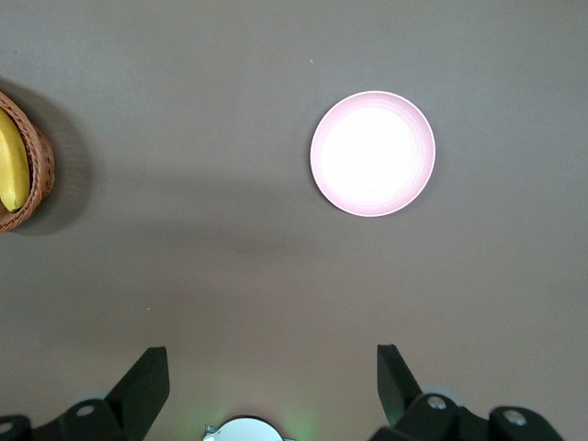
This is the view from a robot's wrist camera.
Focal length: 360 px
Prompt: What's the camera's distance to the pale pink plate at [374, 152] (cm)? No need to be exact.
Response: It's 58 cm away.

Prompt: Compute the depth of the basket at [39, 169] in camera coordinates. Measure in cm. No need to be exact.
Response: Roughly 57 cm from the viewpoint.

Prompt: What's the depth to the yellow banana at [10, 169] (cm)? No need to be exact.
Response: It's about 56 cm away.

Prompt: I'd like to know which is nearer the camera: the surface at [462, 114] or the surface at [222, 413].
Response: The surface at [462, 114] is in front.

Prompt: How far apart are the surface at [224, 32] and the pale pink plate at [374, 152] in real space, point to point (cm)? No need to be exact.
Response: Around 31 cm.

